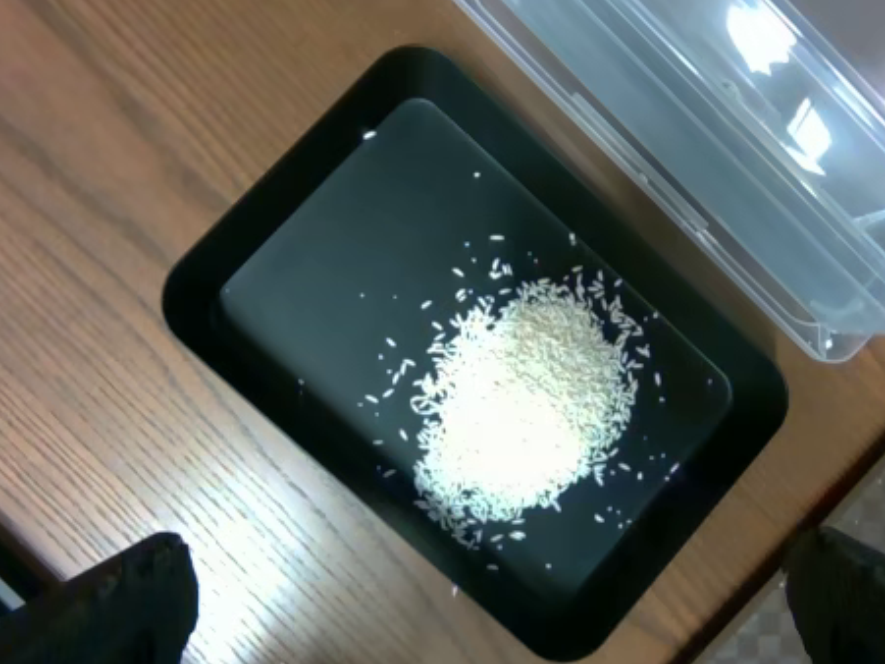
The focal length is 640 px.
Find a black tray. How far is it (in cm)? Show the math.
Pixel: (418, 173)
Edges: (276, 165), (689, 533)
Span in the image = √((689 - 276)² + (533 - 165)²) = 553 px
Actual span ≈ 29.4 cm
Depth = focal length × actual span / span in the image = 640 × 29.4 / 553 = 34.0 cm
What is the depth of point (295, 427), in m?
0.334
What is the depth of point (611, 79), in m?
0.324
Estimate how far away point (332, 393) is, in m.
0.338
